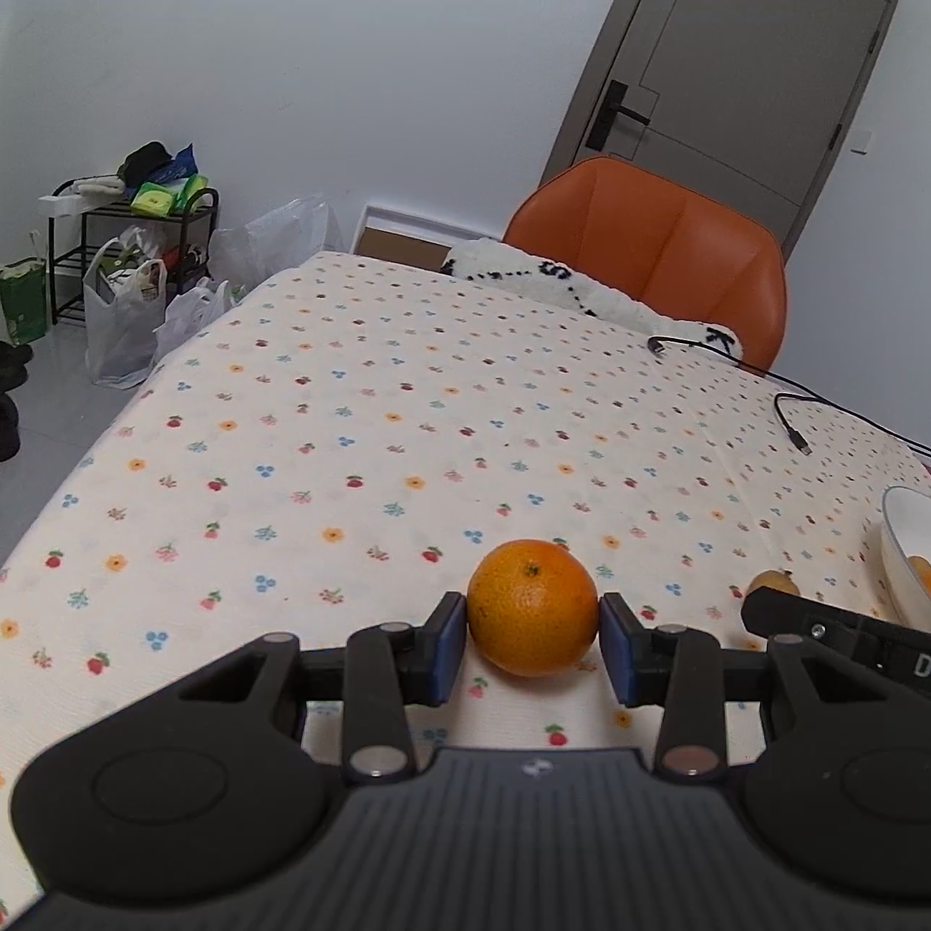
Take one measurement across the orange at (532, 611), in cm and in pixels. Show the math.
True size ≈ 4.0 cm
Endpoints: (532, 539), (532, 677)
Size in pixels = 677 - 539 = 138 px
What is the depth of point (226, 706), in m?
0.06
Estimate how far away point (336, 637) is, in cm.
15.1
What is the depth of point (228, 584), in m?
0.15
